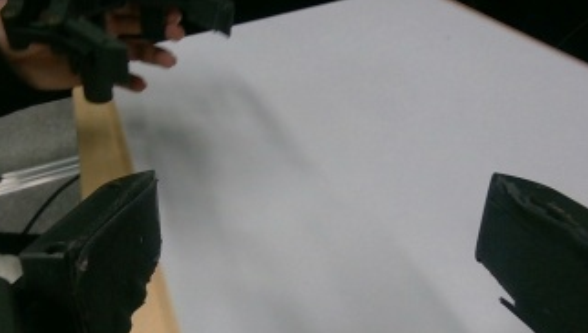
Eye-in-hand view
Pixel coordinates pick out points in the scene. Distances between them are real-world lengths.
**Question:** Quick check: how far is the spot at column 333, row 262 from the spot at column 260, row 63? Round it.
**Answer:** 12 inches

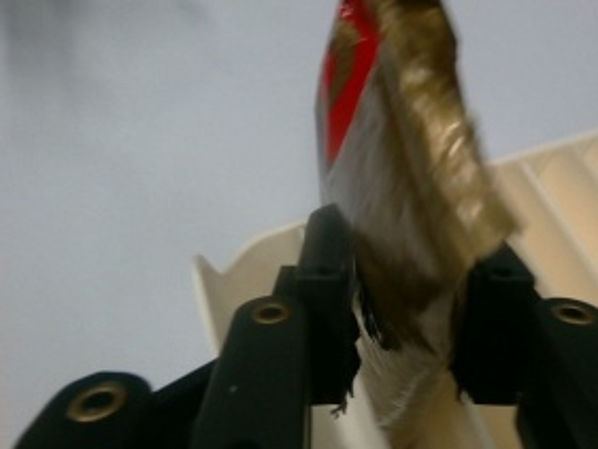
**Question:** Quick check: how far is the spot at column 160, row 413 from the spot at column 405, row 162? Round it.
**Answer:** 2 inches

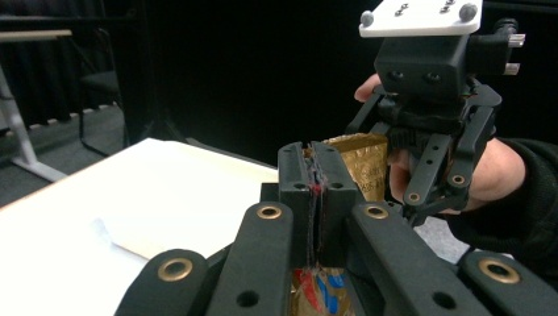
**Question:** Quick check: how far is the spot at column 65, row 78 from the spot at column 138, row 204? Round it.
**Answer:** 88 inches

